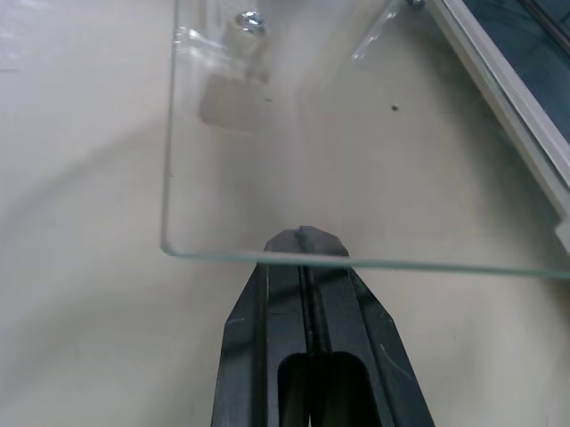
Question: The point at 84,351 or the point at 400,359, which one's closer?
Options: the point at 400,359 | the point at 84,351
Answer: the point at 400,359

Question: How far off is the point at 305,340 from whoever took this picture?
Options: 10 cm | 17 cm | 6 cm | 4 cm
Answer: 6 cm

Question: Camera distance of the point at 283,313?
Options: 6 cm | 14 cm
Answer: 6 cm

Question: what depth is the point at 231,317 at
Options: 14 cm | 7 cm
Answer: 7 cm

Question: What is the distance between the camera and the point at 237,332?
Options: 6 cm | 4 cm
Answer: 6 cm

Question: Check whether the distance from the camera to the point at 363,362 exceeds 3 cm.
Options: Yes | No
Answer: Yes

